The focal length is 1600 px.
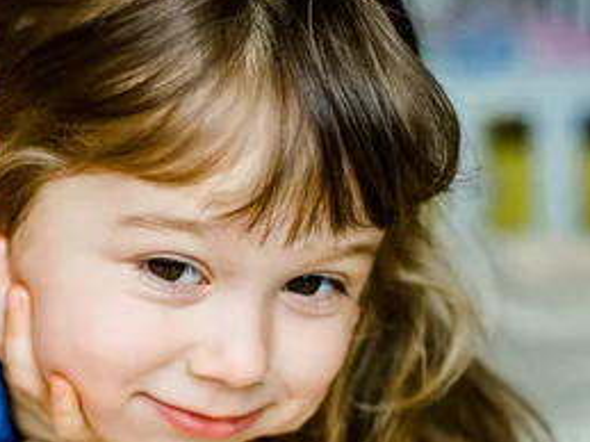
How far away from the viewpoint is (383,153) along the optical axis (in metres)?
0.71

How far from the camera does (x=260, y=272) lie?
27.3 inches

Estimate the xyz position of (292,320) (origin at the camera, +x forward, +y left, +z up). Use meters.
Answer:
(0.72, 0.00, -0.04)

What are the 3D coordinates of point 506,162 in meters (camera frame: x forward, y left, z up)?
(2.47, -0.33, 0.09)

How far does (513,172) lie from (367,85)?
1.79 metres

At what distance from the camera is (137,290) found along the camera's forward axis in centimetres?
70

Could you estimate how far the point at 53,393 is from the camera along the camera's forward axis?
0.74 m

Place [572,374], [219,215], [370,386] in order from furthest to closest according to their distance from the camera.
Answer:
[572,374]
[370,386]
[219,215]

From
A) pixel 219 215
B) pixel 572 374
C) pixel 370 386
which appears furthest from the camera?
pixel 572 374

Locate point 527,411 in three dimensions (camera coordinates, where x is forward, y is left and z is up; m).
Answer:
(0.92, -0.13, -0.11)

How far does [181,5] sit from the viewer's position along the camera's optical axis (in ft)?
2.32

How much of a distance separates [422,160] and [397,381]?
0.61 feet

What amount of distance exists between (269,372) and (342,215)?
3.0 inches

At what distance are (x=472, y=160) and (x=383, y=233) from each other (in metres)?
0.15

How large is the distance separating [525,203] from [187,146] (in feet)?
5.94

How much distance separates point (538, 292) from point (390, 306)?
2.98 ft

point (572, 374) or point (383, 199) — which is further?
point (572, 374)

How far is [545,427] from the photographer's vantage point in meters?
0.90

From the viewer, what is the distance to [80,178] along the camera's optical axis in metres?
0.71

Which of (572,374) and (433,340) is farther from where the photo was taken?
(572,374)

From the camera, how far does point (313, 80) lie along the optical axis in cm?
70

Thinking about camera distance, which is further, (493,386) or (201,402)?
(493,386)

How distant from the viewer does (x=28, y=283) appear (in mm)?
751
